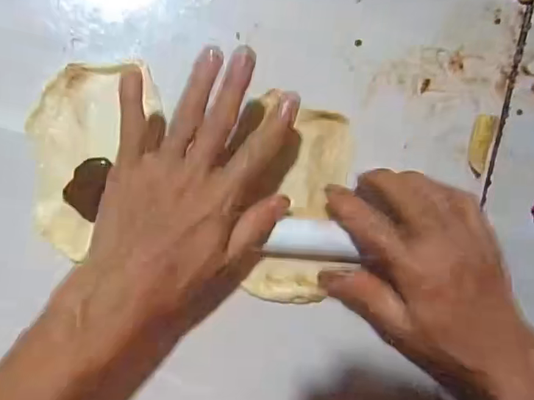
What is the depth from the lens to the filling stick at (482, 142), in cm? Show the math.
Edges: (492, 114), (474, 176)
Physical size across the view ≈ 5.0 cm
Size in pixels = √((492 - 474)² + (176 - 114)²) = 65 px
Focal length ≈ 470 px
Depth = focal length × physical size / size in pixels = 470 × 5.0 / 65 = 36.2 cm
